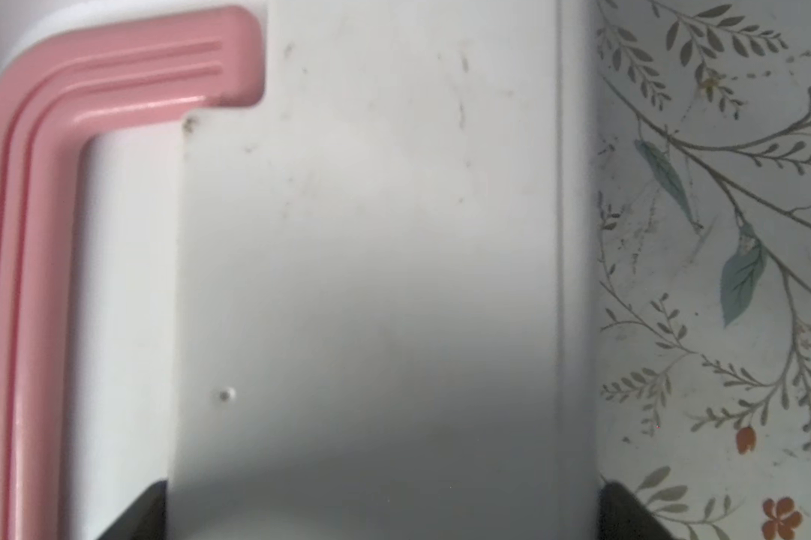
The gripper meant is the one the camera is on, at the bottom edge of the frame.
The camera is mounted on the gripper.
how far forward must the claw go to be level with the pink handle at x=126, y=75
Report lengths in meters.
0.034 meters
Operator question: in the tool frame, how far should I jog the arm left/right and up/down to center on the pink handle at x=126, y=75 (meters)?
Left: 0.047 meters, up: 0.069 meters
